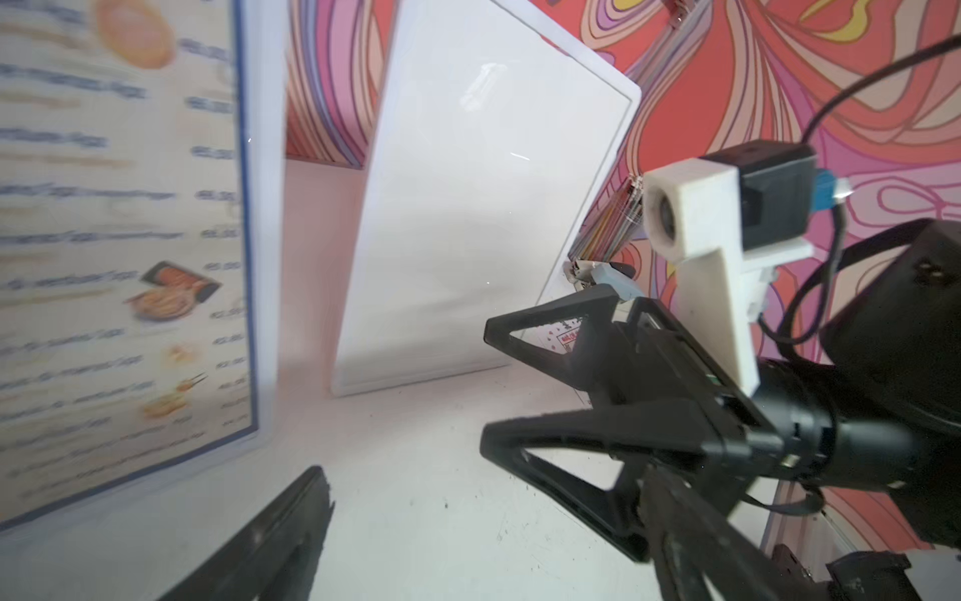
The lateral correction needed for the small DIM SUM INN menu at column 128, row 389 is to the left.
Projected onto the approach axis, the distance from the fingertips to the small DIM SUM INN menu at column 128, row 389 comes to 2.7 inches.
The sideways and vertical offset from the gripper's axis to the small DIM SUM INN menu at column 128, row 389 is 7.1 inches to the left and 1.1 inches down.
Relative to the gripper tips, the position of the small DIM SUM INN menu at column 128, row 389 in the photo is higher.
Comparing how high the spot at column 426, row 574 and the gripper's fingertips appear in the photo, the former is lower.
